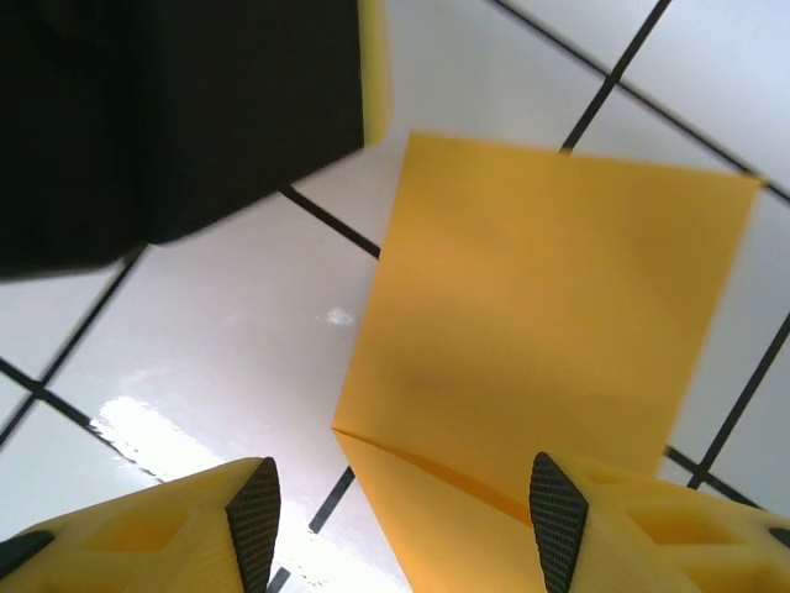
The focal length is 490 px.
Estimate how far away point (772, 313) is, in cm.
17.0
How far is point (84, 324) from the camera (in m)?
0.16
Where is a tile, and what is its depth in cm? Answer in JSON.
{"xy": [58, 470], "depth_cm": 15.7}
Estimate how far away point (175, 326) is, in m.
0.16
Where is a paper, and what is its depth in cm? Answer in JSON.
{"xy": [547, 289], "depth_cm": 16.5}
